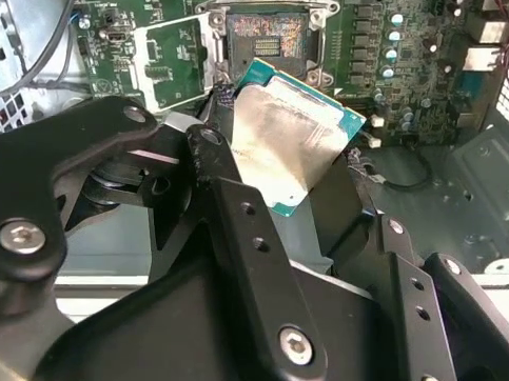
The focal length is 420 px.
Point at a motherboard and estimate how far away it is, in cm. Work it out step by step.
Location: (364, 5)
Opposite edges: (78, 28), (507, 28)
Apparent size = 507 - 78 = 429 px
Actual size ≈ 30.0 cm
Depth = focal length · actual size / apparent size = 420 · 30.0 / 429 = 29.4 cm
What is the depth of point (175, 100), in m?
0.342
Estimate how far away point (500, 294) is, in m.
0.247
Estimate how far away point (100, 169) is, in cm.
9.9
